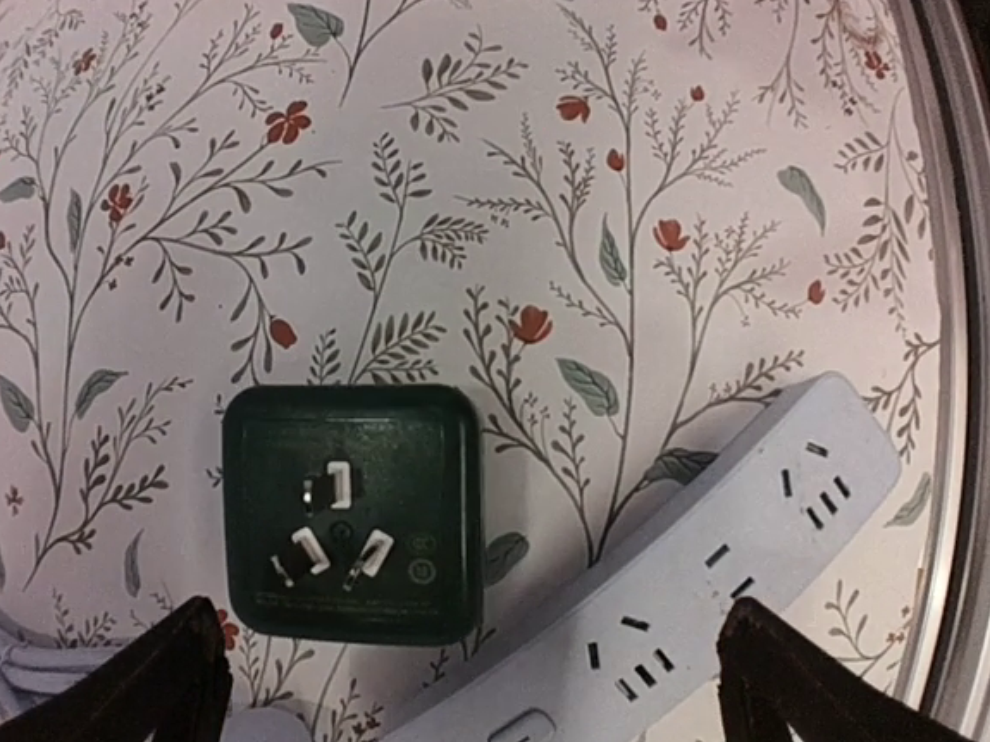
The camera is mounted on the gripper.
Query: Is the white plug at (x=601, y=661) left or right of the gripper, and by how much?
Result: Something like 3.4cm to the right.
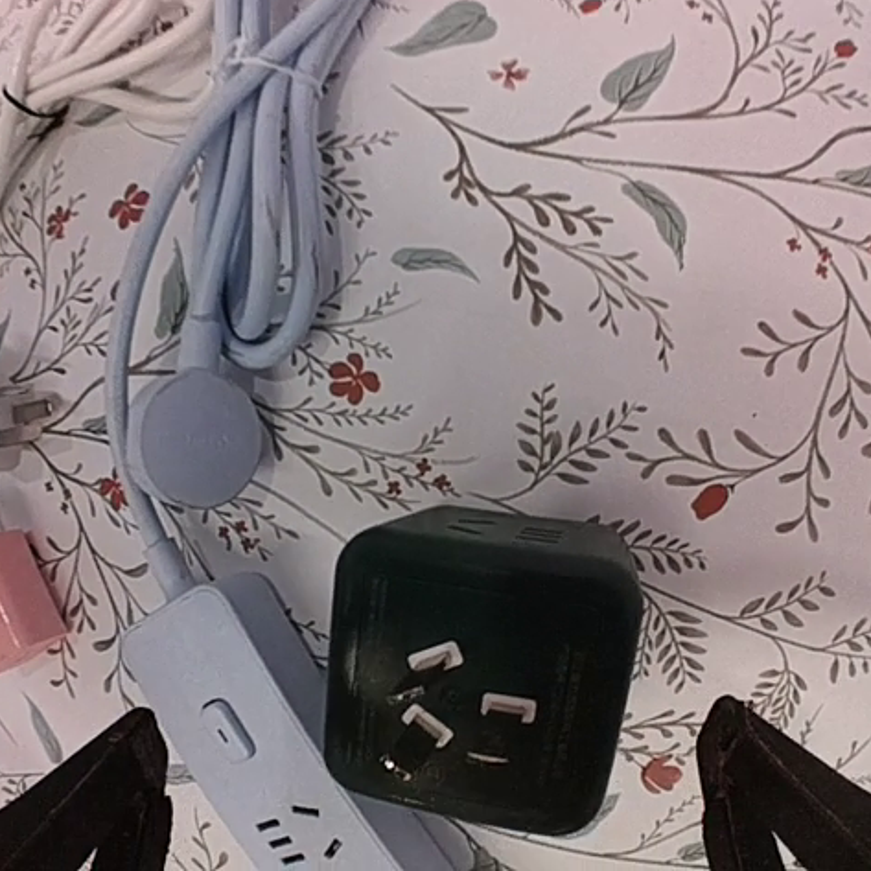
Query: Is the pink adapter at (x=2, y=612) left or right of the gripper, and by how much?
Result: Something like 14.0cm to the left.
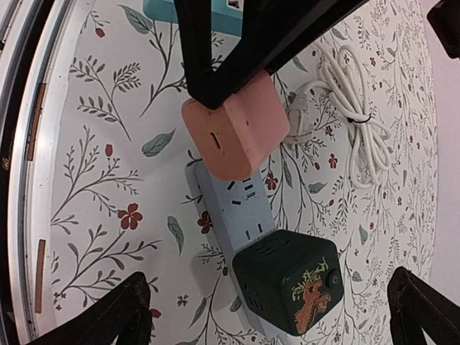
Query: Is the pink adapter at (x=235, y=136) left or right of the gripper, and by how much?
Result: Something like 1.3cm to the left.
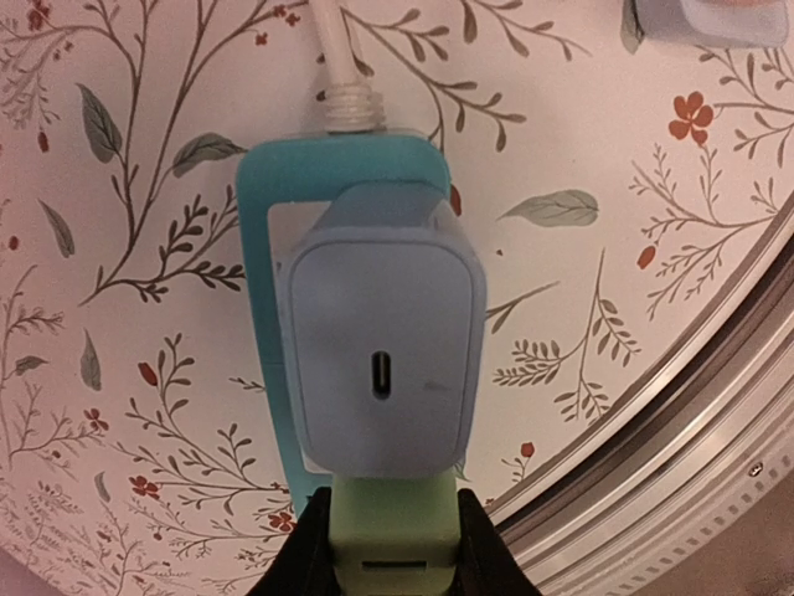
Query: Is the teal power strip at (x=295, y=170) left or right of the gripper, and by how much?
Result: Something like 2.2cm to the left.
